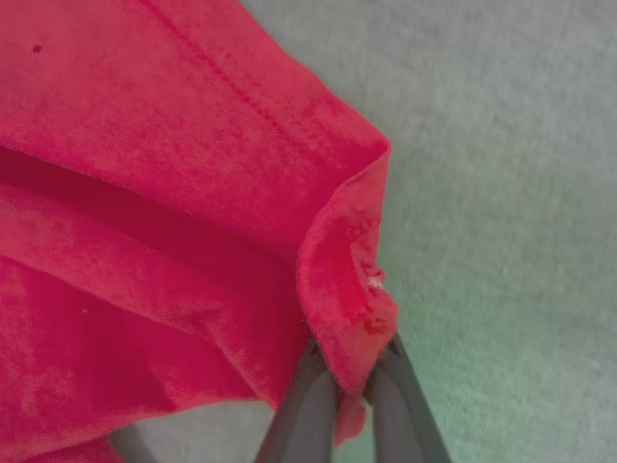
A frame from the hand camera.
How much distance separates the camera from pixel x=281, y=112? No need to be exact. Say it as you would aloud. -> ten centimetres
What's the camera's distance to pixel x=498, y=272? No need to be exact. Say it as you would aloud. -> eleven centimetres
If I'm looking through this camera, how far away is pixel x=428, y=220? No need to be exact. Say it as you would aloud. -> eleven centimetres
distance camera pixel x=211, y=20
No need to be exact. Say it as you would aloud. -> ten centimetres
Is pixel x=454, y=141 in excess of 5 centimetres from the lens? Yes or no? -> yes
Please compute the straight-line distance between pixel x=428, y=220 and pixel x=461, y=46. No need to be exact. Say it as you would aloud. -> five centimetres
